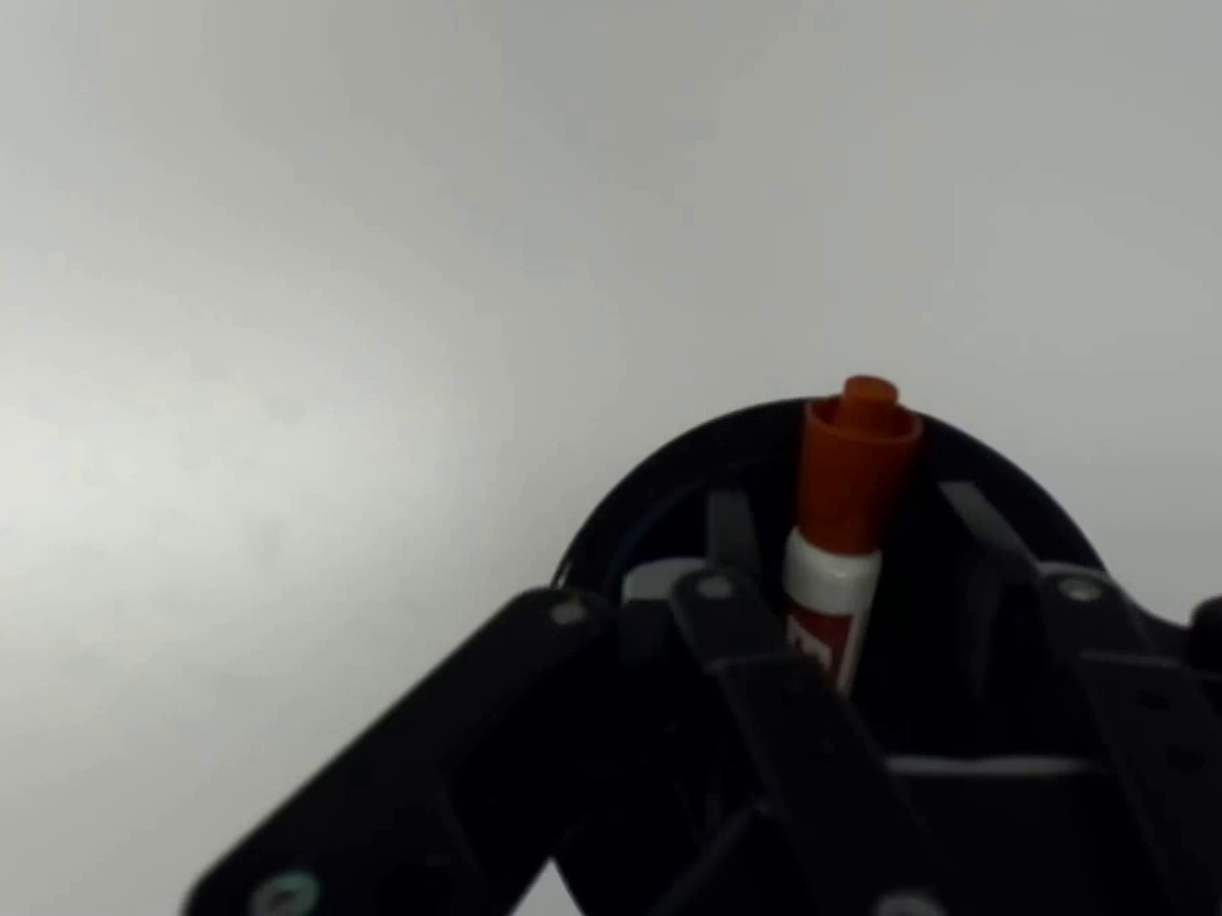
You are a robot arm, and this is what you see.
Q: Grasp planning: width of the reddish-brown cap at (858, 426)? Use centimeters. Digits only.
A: 1.7
